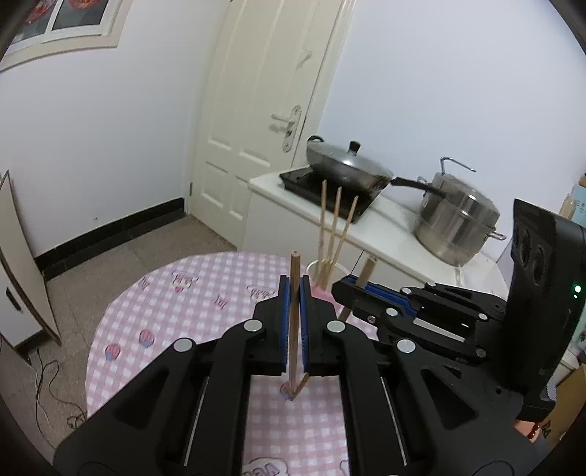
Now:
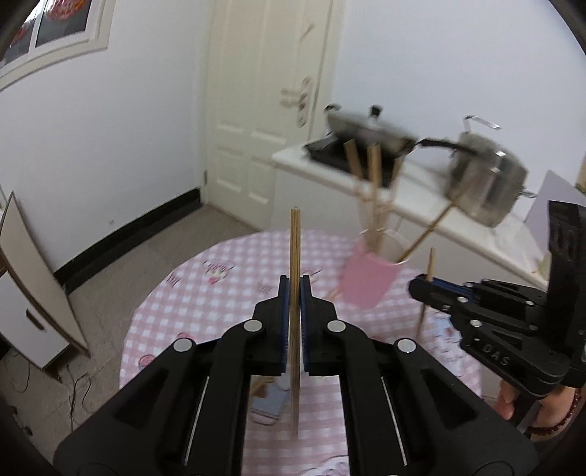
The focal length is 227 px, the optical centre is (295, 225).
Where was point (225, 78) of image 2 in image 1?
[222, 94]
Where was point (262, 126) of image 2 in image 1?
[249, 147]
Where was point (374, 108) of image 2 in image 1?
[353, 144]
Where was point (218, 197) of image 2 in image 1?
[201, 209]
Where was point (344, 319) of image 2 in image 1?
hidden
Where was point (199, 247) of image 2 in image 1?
[176, 255]
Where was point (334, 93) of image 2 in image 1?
[320, 124]
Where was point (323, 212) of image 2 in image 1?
[290, 239]
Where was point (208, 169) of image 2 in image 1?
[195, 181]
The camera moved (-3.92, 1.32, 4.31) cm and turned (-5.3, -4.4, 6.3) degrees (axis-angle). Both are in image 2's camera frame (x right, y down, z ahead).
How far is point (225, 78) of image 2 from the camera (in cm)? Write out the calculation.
Same point in image 1: (222, 94)
Lens distortion: too large to triangulate
Depth ≈ 112.5 cm
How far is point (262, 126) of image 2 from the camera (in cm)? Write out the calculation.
Same point in image 1: (249, 147)
Lens distortion: too large to triangulate
Depth ≈ 117.1 cm
